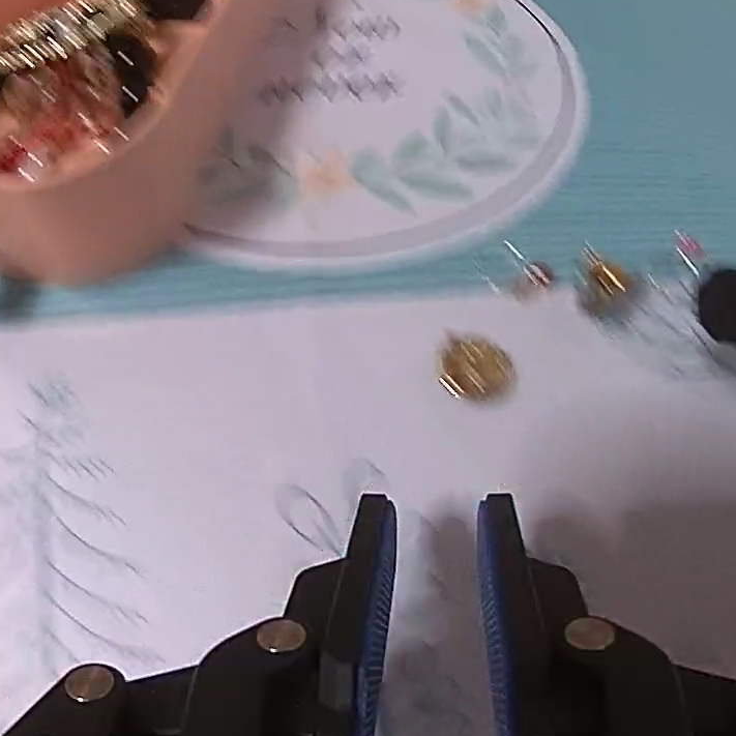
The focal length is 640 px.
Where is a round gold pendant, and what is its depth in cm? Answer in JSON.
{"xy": [475, 368], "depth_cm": 17.5}
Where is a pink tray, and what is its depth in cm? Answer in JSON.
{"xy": [101, 218], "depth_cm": 15.1}
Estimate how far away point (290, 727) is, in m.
0.07
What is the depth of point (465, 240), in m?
0.20
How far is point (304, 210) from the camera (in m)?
0.20
